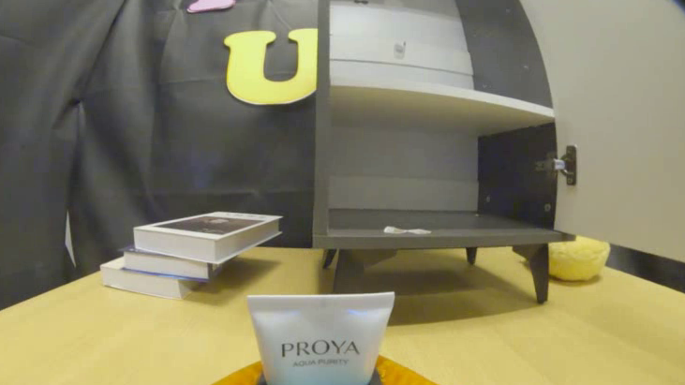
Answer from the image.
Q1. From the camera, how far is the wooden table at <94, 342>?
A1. approx. 22.7 cm

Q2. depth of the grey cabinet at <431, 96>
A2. approx. 37.5 cm

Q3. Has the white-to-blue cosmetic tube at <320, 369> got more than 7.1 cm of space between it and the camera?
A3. yes

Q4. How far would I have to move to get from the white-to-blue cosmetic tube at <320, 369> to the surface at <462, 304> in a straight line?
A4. approx. 42.5 cm

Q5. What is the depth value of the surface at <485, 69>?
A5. approx. 60.8 cm

